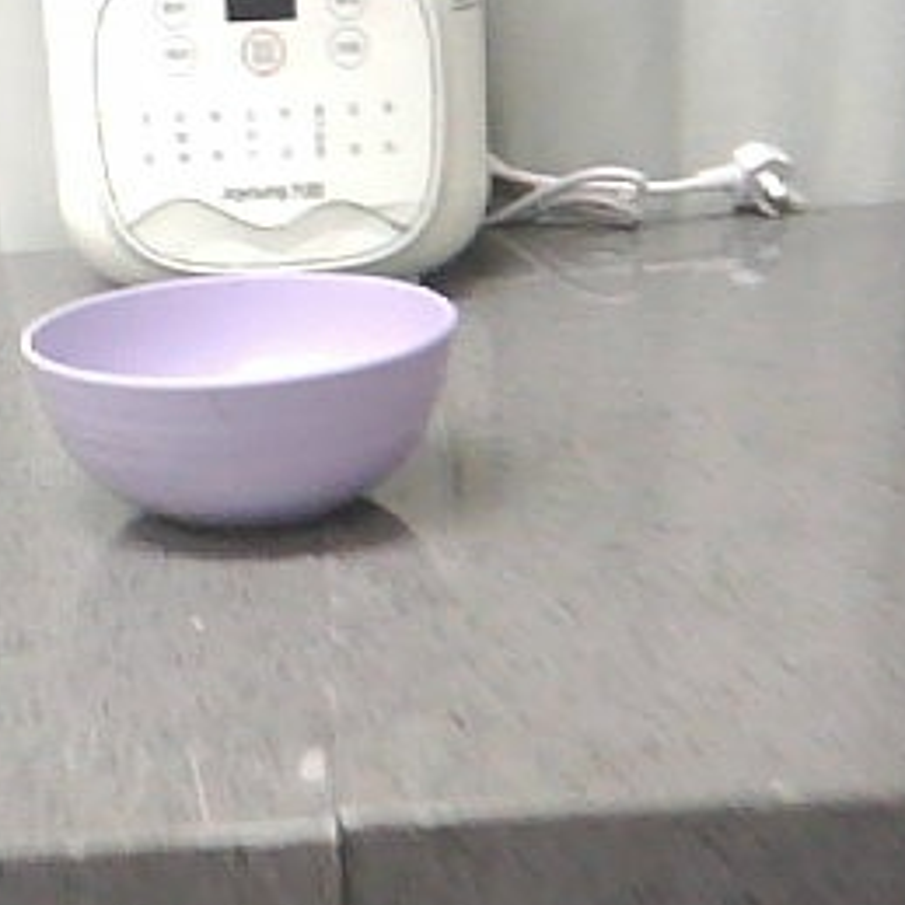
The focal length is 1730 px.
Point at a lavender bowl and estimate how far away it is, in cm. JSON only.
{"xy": [253, 396], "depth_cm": 48.4}
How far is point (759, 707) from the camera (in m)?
0.415
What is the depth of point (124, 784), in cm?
39.6
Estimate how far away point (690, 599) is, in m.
0.475
